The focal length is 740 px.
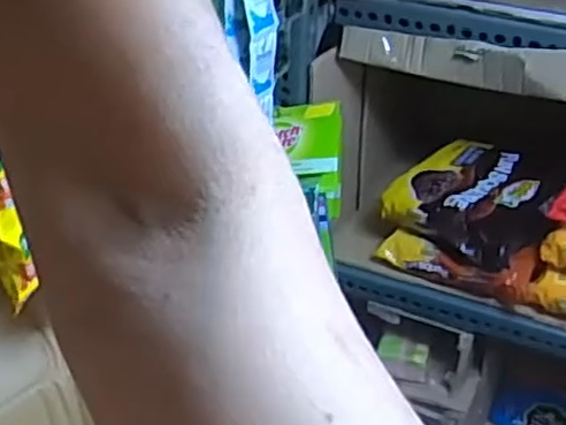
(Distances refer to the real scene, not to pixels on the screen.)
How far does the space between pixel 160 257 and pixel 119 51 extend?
5.3 centimetres

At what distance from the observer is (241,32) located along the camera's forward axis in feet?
2.076

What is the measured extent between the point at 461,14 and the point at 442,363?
495mm

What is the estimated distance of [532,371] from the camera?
3.737 feet

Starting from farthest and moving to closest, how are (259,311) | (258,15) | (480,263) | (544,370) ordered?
(544,370) → (480,263) → (258,15) → (259,311)

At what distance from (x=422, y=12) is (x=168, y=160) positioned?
71.4cm

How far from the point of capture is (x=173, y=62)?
7.36 inches

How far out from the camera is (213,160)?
0.186 meters

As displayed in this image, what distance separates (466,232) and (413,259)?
8.5 centimetres

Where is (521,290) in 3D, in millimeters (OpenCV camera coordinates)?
(284, 93, 870)

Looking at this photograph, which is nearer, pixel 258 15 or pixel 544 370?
pixel 258 15

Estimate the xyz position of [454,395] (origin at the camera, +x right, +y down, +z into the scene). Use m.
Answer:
(0.235, 0.250, 0.999)

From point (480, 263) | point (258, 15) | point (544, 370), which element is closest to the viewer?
point (258, 15)

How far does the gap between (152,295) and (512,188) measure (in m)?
0.800

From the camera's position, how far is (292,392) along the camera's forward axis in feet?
0.530

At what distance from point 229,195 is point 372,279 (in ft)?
2.651

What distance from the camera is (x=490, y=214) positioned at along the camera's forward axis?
874mm

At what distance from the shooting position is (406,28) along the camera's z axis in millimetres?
850

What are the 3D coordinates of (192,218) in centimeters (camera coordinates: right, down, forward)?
(-2.2, 0.1, 18.4)

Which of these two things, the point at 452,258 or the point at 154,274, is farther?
the point at 452,258

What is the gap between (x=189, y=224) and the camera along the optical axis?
0.601ft

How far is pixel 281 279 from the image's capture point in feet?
0.585

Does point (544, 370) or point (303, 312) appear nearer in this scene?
point (303, 312)
